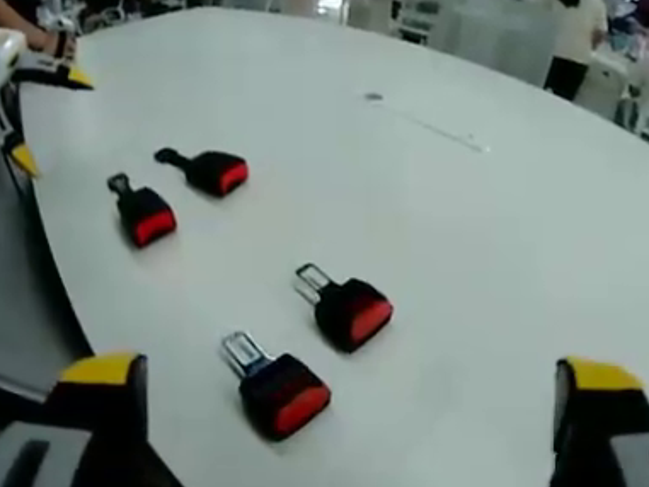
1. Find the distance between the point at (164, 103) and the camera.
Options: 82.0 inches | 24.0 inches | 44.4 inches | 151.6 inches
24.0 inches
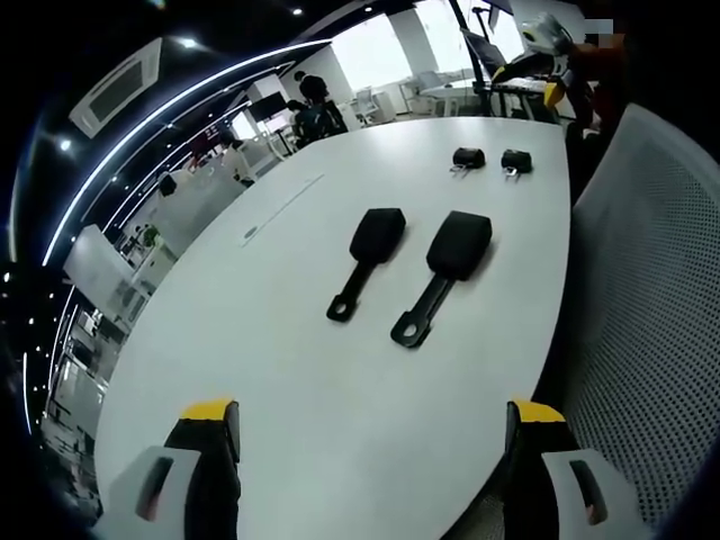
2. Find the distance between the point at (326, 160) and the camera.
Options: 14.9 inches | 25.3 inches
25.3 inches
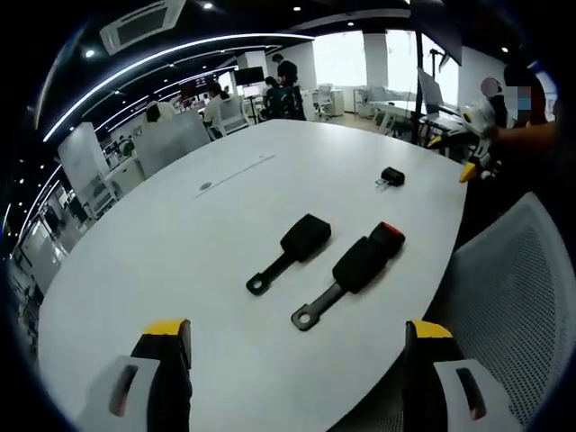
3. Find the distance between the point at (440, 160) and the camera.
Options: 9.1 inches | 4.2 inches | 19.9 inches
19.9 inches
